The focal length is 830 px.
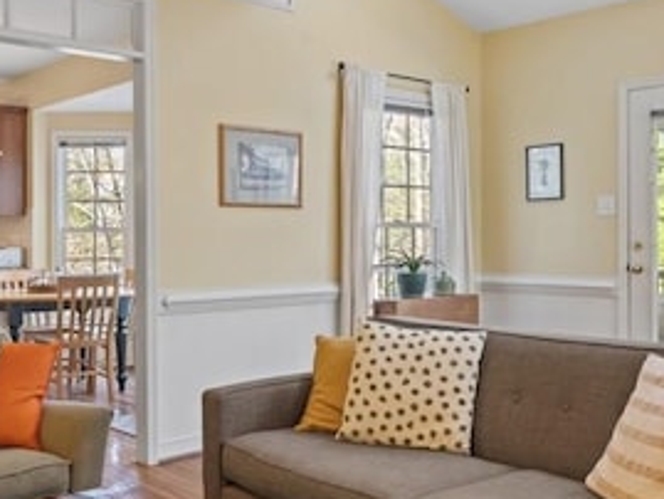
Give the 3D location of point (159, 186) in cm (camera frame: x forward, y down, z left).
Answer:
(449, -33, 88)

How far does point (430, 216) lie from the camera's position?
5.89m

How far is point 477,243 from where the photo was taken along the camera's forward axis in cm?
608

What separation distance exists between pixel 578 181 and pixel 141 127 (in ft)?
9.30

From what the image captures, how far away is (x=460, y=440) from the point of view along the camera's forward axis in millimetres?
2783

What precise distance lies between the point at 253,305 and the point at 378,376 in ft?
6.60

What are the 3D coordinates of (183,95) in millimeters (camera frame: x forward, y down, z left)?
(4597, -824, 773)

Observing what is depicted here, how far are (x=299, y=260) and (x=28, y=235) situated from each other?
3.83 m

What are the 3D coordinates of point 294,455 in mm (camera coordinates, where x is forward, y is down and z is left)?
(2770, 680, 113)

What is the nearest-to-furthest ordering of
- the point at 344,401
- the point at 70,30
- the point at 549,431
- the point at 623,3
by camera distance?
the point at 549,431, the point at 344,401, the point at 70,30, the point at 623,3

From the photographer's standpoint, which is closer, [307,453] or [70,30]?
[307,453]

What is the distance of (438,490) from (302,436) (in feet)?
2.55

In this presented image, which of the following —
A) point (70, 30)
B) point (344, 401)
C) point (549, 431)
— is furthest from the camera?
point (70, 30)

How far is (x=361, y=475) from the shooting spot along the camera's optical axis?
252 cm

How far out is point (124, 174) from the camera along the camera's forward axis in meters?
8.02

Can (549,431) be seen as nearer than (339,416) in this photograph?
Yes

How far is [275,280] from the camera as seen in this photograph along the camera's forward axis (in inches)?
197

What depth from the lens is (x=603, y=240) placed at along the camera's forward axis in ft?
17.5

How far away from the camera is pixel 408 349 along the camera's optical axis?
298 centimetres

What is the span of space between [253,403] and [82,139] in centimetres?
549

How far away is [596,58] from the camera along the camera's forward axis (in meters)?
5.37

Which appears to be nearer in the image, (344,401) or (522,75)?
(344,401)

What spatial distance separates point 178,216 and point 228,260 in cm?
40
